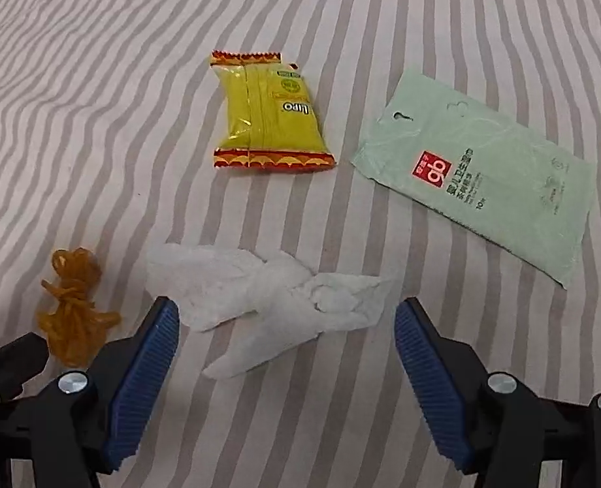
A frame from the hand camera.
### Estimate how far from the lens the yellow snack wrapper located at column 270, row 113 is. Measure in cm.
21

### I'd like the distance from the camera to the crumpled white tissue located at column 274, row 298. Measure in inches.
8

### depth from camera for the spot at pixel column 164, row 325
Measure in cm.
11

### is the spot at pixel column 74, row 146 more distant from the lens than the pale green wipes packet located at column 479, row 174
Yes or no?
Yes

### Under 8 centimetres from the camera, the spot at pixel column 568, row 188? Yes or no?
No

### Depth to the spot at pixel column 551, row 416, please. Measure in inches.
3

